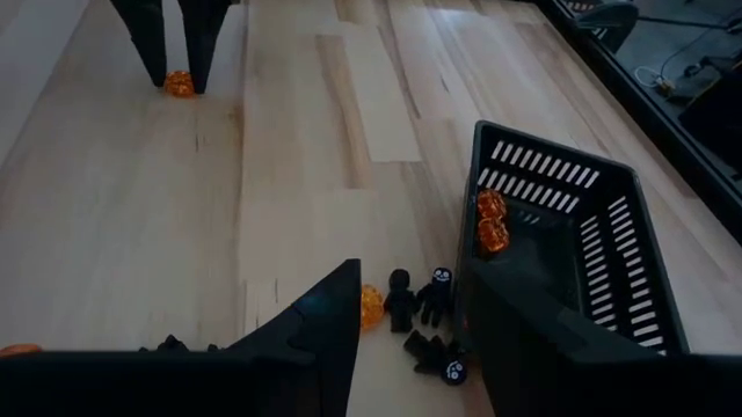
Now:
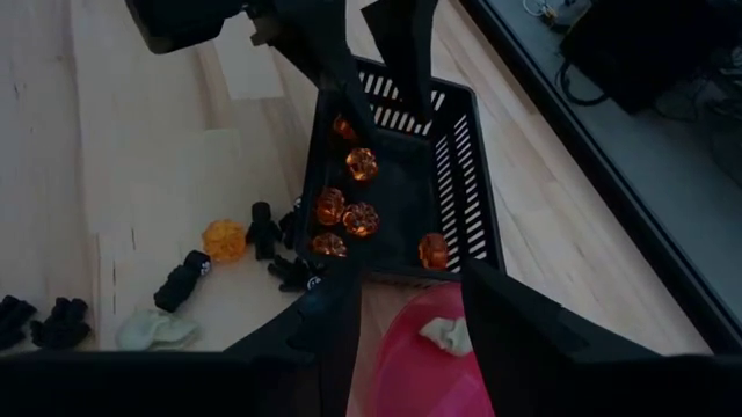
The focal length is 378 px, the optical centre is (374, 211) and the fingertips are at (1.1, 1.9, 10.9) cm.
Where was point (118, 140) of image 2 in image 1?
[272, 193]
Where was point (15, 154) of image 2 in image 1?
[189, 200]
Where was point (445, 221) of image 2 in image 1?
[598, 314]
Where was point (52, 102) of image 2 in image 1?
[222, 154]
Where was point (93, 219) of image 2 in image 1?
[245, 267]
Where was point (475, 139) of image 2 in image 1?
[642, 226]
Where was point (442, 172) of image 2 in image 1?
[591, 256]
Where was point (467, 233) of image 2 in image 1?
[635, 335]
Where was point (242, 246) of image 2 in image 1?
[380, 315]
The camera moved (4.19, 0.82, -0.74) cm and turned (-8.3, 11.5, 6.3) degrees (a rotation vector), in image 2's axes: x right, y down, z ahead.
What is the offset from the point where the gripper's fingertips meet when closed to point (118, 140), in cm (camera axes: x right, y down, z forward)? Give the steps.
Same point in image 1: (272, 193)
Lens distortion: small
Without the rotation = (272, 193) rotated by (8.3, -11.5, -6.3) degrees = (178, 151)
Disparity in x = 178 − 118 = 60 px
Pixels from centre = 178 − 374 = -196 px
Depth = (focal length × move right − pixels from centre × move ahead) ÷ disparity = (378 × 4.19 − (-196) × (-0.74)) ÷ 60 = (1583.82 − 145.04) ÷ 60 = 1438.78 ÷ 60 = 24.0 cm
Right of the camera = (x − centre x) × depth ÷ focal length = (118 − 374) × 24.0 ÷ 378 = -16.3 cm
Down from the camera = (y − centre y) × depth ÷ focal length = (140 − 211) × 24.0 ÷ 378 = -4.5 cm
From the fingertips = (right, down, depth) − fingertips = (-16.3, -4.5, 24.0) − (1.1, 1.9, 10.9) = (-17.4, -6.4, 13.1) cm
Between the fingers? no
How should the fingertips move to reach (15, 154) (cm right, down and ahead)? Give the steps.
Same point in image 1: (189, 200)
Lens distortion: small
Without the rotation = (189, 200) rotated by (8.3, -11.5, -6.3) degrees = (77, 167)
Disparity in x = 77 − 15 = 62 px
Pixels from centre = 77 − 374 = -297 px
Depth = (focal length × move right − pixels from centre × move ahead) ÷ disparity = (378 × 4.19 − (-297) × (-0.74)) ÷ 62 = (1583.82 − 219.78) ÷ 62 = 1364.04 ÷ 62 = 22.0 cm
Right of the camera ≈ -21.2 cm
Down from the camera ≈ -3.3 cm
From the fingertips = (right, down, depth) − fingertips = (-21.2, -3.3, 22.0) − (1.1, 1.9, 10.9) = (-22.3, -5.2, 11.1) cm
Between the fingers? no
